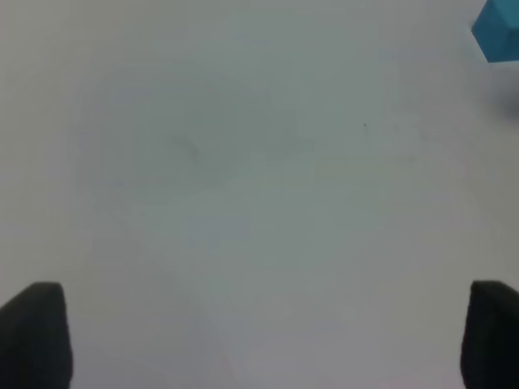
The distance separating the blue block from the fingertips is 411mm.
